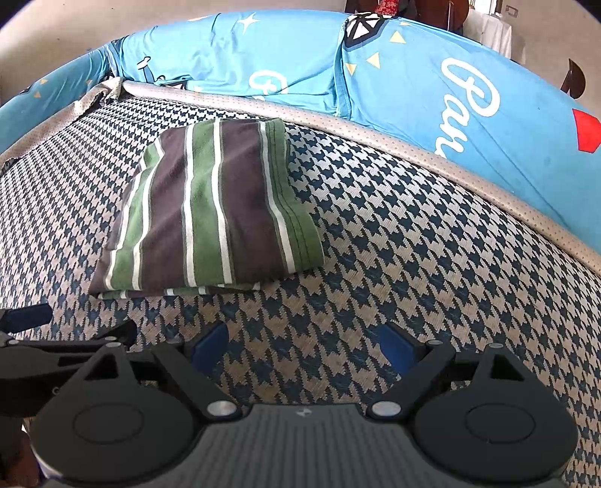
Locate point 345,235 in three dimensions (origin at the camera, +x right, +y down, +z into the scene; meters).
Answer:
(0.038, -0.022, 0.245)

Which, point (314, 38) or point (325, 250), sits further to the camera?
point (314, 38)

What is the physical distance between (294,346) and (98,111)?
72.7 centimetres

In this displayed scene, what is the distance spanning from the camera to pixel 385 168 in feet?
0.984

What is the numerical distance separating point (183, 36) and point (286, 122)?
0.350 metres

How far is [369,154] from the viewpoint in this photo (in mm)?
320

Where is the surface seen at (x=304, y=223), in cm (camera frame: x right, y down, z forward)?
(0.1, -2.9, 21.6)

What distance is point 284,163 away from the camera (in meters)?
0.268

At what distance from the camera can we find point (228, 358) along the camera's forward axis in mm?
184

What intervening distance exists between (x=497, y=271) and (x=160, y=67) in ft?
2.376

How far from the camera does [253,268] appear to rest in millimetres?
208

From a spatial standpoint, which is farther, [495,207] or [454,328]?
[495,207]

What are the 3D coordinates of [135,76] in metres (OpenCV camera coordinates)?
(-0.439, -0.484, 0.517)

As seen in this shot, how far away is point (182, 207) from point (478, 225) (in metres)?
0.288

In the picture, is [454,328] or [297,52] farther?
[297,52]

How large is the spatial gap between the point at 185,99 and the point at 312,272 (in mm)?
444

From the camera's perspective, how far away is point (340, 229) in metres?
0.249

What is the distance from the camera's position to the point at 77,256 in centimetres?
23.5

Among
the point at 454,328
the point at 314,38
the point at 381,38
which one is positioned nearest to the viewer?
the point at 454,328

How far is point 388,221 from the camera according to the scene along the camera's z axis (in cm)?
25.3

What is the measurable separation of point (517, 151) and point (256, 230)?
32.0cm

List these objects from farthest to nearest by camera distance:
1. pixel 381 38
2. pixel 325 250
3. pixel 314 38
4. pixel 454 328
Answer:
pixel 314 38, pixel 381 38, pixel 325 250, pixel 454 328

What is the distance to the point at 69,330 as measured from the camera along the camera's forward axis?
18.3 cm
